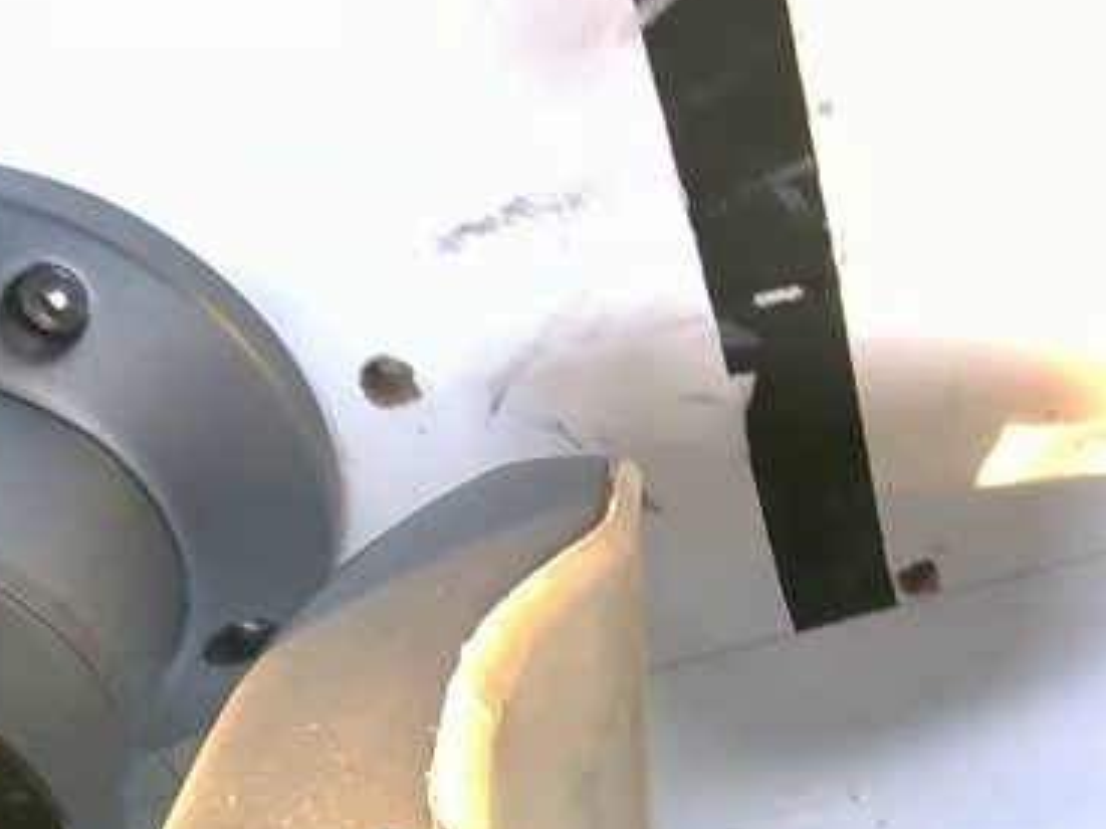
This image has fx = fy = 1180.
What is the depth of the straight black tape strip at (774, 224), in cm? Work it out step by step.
Physical span ≈ 2.0 cm
Endpoints: (696, 244), (825, 212)
Span in pixels = sqrt((825 - 696)^2 + (244 - 212)^2) = 133 px
Distance = focal length * physical span / span in pixels = 1180 * 2.0 / 133 = 17.7 cm
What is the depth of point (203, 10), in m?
0.15
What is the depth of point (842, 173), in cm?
17.7
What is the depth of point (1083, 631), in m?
0.24
